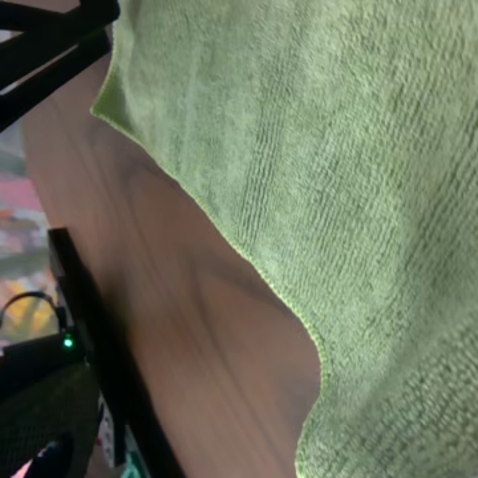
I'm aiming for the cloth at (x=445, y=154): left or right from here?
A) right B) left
A)
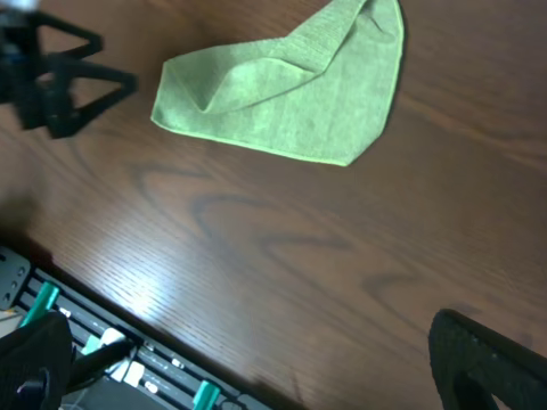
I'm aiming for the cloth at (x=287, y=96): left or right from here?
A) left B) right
B)
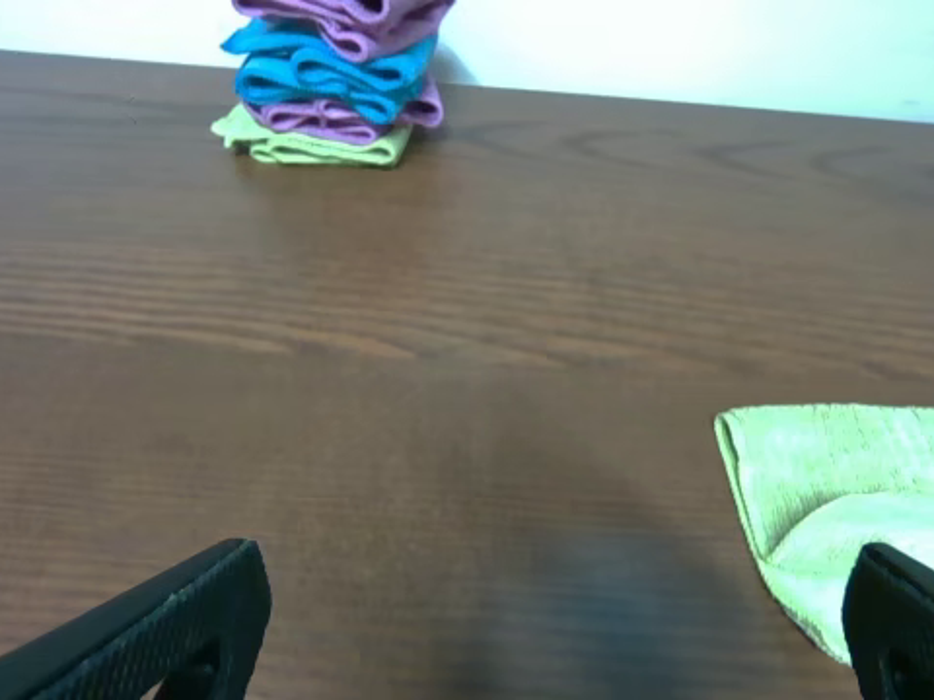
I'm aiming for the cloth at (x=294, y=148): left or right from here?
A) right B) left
B)
